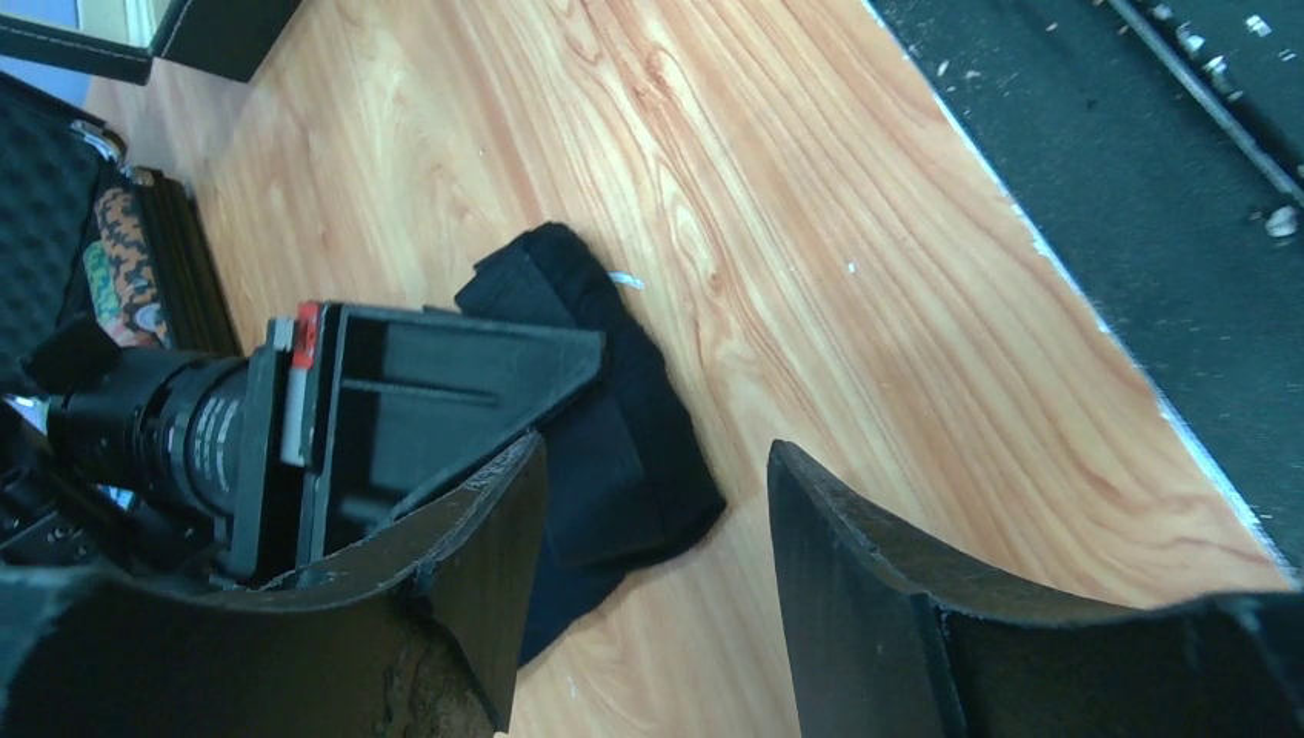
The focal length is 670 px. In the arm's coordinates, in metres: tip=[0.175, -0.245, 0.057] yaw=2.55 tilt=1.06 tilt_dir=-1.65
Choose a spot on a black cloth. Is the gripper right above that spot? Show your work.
Black cloth: at (635, 503)
Going straight down, the gripper lands at: (769, 435)
Gap right in the image ≈ -0.031 m
Gap up in the image ≈ -0.021 m
Image right, in the arm's axes = (cos(yaw), sin(yaw)) = (cos(2.55), sin(2.55)) = (-0.830, 0.558)
Image up, in the arm's axes = (-sin(yaw), cos(yaw)) = (-0.558, -0.830)
Move = gap right × image right + gap up × image up = -0.031 × (-0.830, 0.558) + (-0.021) × (-0.558, -0.830) = (0.037, 0.000) m
Goal = tip + move = (0.175, -0.245) + (0.037, 0.000) = (0.212, -0.245) m
Length of the move = √(0.037² + 0.000²) = 0.037 m
Lined up (within 0.02 m)? 0.037 ≥ 0.02, so no
